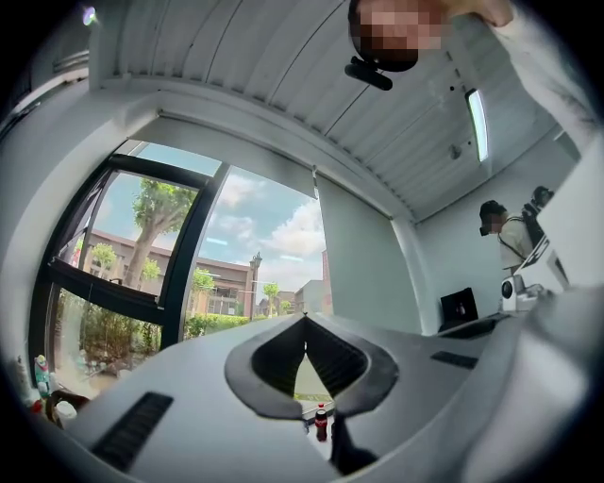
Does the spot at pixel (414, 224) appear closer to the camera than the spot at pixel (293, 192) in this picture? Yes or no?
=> No.
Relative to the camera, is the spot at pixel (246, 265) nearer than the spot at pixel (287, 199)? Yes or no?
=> Yes.
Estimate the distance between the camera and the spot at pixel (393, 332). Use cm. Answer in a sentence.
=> It's about 6.5 centimetres away.
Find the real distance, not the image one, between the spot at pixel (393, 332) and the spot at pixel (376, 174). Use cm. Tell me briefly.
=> About 237.9 centimetres apart.
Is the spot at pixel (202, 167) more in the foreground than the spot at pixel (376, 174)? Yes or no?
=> Yes.
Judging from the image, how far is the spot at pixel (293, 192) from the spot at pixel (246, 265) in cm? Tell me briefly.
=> ~72.9 centimetres
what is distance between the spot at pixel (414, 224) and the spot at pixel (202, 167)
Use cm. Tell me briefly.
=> Around 366.1 centimetres.
